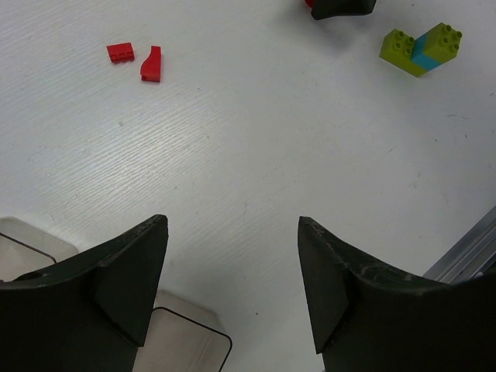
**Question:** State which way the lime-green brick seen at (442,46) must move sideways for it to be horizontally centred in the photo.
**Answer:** left

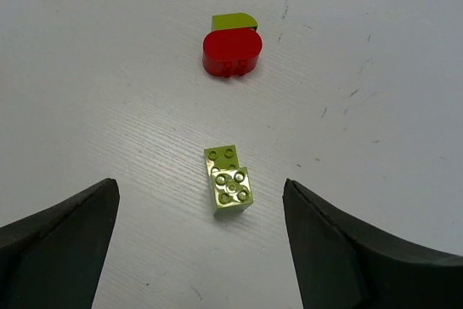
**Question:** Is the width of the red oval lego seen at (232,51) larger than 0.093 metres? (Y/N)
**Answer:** N.

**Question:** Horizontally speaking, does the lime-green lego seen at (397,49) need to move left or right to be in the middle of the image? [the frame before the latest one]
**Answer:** left

